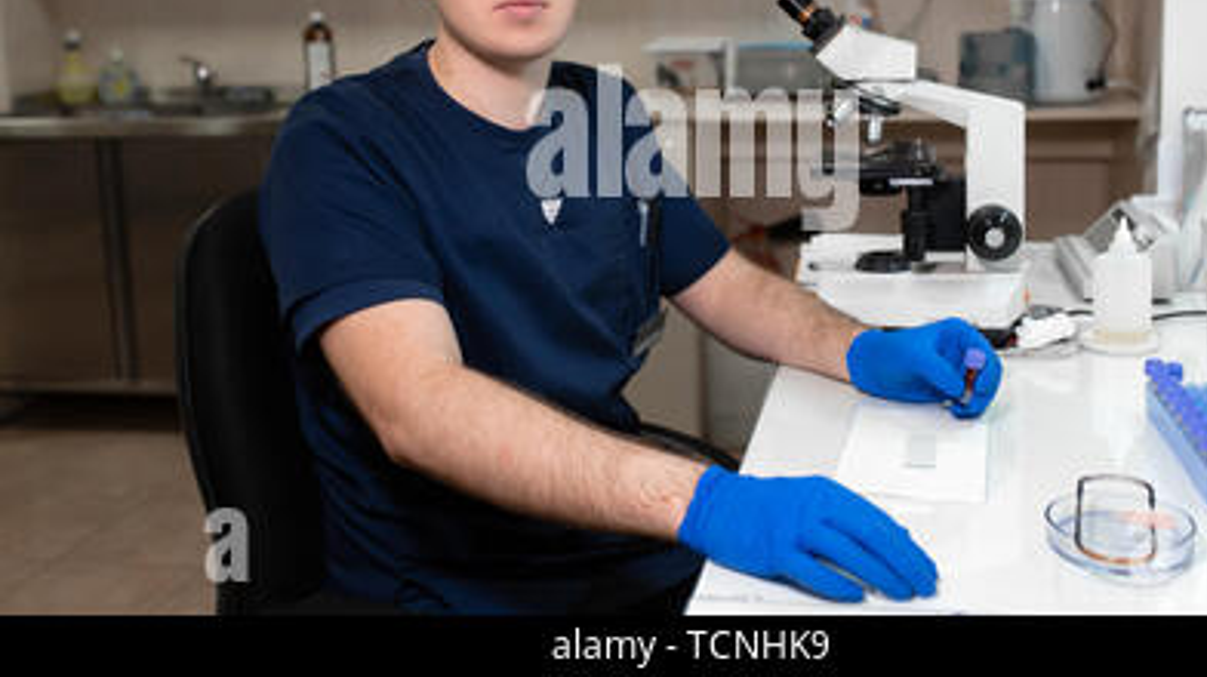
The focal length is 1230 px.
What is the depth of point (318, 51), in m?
3.55
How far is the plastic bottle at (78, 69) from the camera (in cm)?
364.6
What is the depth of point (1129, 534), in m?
0.95
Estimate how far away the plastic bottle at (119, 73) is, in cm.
365.2
